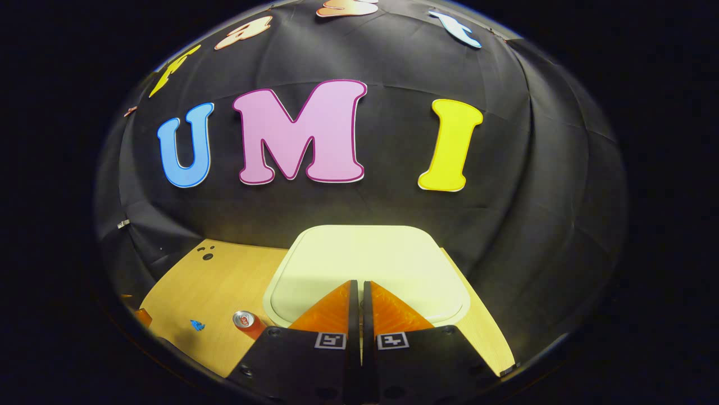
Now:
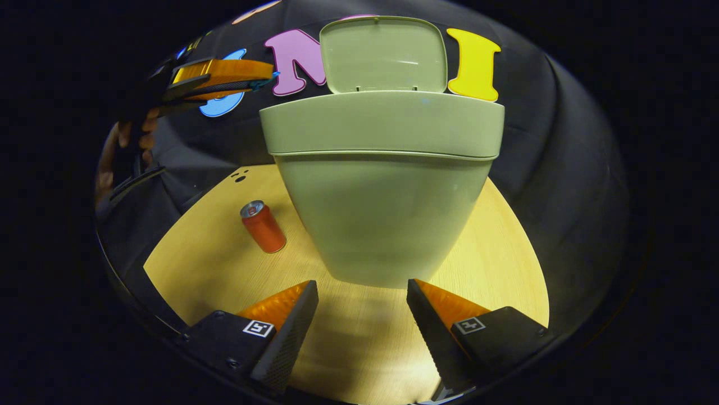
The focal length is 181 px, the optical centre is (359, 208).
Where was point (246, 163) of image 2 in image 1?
[211, 237]
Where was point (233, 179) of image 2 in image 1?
[201, 254]
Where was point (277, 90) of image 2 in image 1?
[244, 176]
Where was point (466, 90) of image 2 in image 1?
[435, 184]
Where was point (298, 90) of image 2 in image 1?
[266, 181]
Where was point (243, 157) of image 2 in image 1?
[208, 232]
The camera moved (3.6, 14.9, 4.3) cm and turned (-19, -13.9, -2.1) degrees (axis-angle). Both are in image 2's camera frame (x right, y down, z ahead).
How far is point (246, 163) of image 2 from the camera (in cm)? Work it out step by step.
In image 1: (211, 237)
Lens distortion: too large to triangulate
Depth by eye ≈ 73.6 cm
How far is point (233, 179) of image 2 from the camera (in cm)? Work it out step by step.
In image 1: (201, 254)
Lens distortion: too large to triangulate
Depth by eye ≈ 68.6 cm
